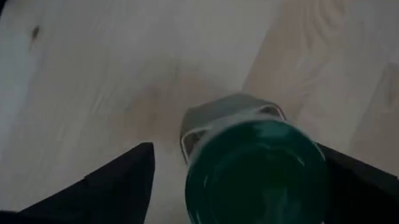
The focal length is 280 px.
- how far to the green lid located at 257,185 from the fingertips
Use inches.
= 1.1
